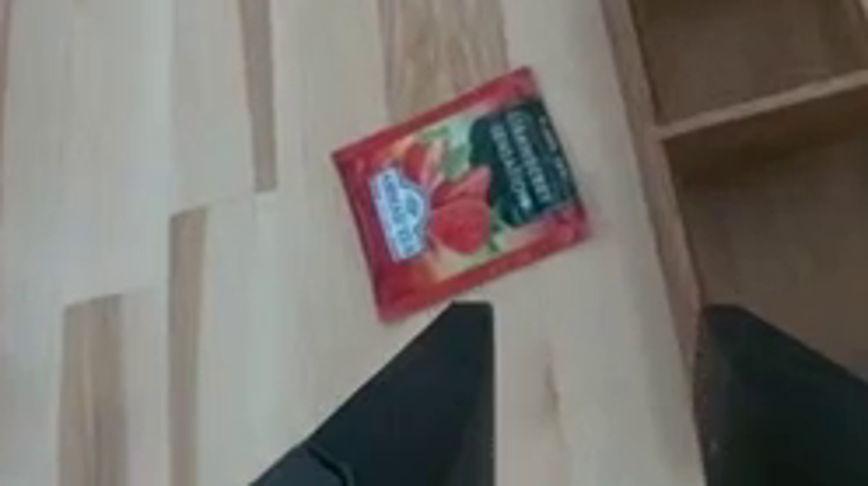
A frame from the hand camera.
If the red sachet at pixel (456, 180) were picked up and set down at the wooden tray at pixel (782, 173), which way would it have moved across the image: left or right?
right
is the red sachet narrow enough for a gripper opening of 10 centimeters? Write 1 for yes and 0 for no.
1
